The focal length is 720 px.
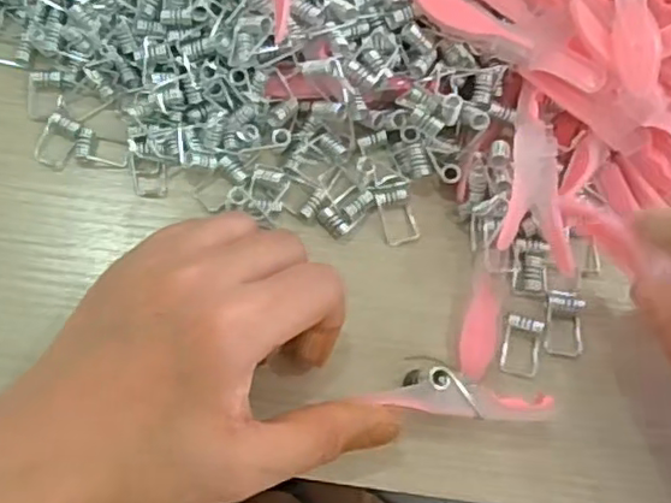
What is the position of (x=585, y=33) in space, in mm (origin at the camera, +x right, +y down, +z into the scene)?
(93, -84, 285)

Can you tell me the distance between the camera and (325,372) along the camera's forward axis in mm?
276

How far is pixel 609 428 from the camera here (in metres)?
0.286

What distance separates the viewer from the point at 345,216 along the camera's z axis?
0.290 metres

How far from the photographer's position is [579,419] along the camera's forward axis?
287 millimetres

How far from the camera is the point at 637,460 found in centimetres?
28.5

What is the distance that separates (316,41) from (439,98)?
0.178 ft

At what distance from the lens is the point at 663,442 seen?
0.285m

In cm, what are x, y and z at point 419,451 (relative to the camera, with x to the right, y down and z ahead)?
(2.8, 7.1, 27.2)

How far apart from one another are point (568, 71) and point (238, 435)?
18.5 cm

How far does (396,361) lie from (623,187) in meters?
0.116

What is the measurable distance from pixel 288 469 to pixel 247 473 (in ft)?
0.047

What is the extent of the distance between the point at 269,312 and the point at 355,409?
0.150 ft

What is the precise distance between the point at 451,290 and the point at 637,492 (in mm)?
93

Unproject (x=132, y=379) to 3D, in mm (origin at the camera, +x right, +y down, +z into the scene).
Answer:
(-63, 39, 217)

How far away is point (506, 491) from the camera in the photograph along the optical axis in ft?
0.909

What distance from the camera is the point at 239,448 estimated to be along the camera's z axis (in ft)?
0.722

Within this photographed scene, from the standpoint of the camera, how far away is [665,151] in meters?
0.303
